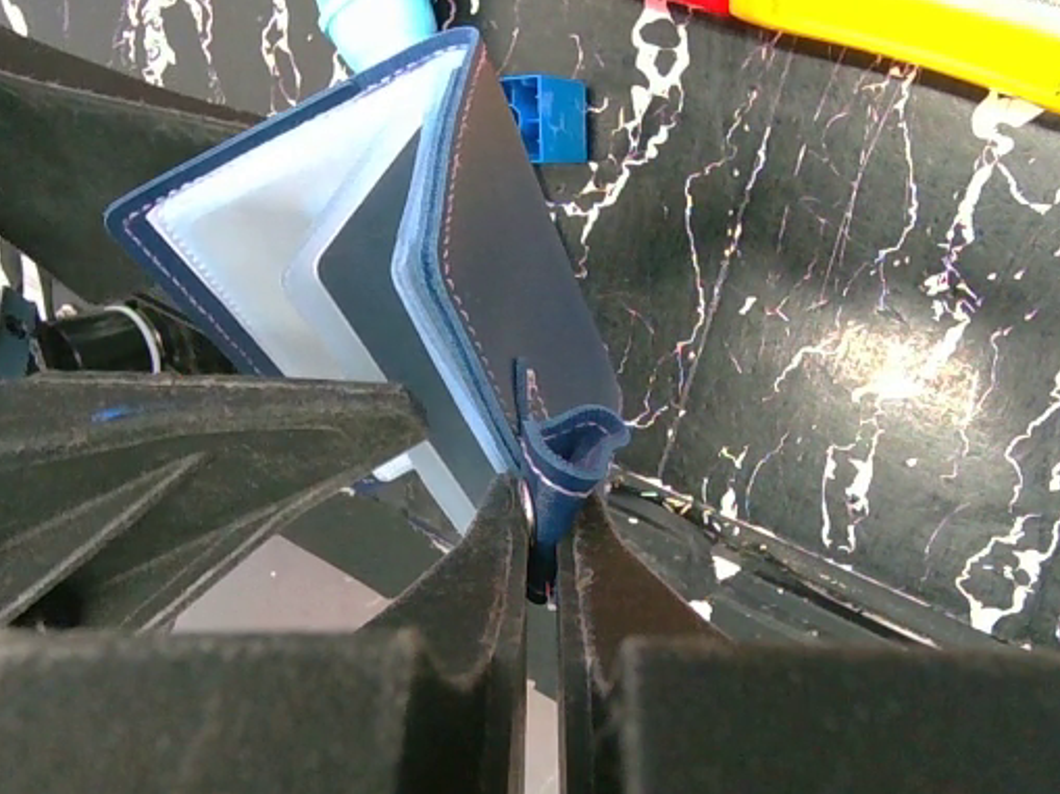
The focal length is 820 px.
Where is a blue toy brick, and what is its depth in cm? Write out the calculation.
Position in the image: (546, 103)
Opposite edges: (543, 76), (543, 163)
Size in pixels = 163 − 76 = 87 px
Real size ≈ 3.2 cm
Depth = focal length × real size ÷ size in pixels = 820 × 3.2 ÷ 87 = 30.2 cm
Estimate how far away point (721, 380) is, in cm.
34.0
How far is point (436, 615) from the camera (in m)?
0.08
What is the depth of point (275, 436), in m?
0.13
